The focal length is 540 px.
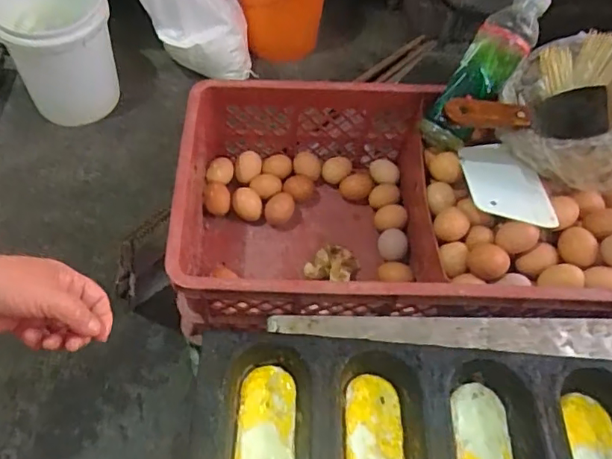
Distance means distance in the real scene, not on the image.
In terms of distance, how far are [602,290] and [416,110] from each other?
347 mm

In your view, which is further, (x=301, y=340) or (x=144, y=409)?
(x=144, y=409)

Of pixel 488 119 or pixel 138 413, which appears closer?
pixel 488 119

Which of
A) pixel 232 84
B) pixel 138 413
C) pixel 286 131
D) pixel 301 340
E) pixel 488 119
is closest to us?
pixel 301 340

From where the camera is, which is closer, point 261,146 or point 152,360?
point 261,146

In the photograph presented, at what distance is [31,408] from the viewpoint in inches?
46.67

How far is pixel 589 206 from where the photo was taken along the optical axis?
28.15 inches

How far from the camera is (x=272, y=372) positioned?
51.2 centimetres

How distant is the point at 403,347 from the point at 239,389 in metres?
0.156

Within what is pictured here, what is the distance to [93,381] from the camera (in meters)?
1.260

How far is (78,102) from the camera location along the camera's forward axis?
1.636 metres

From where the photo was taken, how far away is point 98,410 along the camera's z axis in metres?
1.215

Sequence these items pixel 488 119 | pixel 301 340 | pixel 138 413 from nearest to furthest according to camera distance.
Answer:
pixel 301 340 < pixel 488 119 < pixel 138 413

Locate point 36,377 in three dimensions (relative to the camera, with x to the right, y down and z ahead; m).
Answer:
(-0.639, 0.352, 1.241)

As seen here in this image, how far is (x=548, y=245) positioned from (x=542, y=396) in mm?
255

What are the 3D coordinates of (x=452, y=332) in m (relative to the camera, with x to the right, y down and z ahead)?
(0.147, 0.104, 0.570)

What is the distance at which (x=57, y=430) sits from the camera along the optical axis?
1.171m

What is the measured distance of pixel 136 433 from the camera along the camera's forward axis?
118.1 cm

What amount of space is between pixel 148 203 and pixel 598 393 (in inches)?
48.54

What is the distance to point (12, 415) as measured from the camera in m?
1.164

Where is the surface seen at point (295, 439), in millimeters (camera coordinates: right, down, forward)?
(-10, 184, 480)

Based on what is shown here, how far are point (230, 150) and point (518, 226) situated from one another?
434mm

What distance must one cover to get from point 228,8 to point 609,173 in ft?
4.232
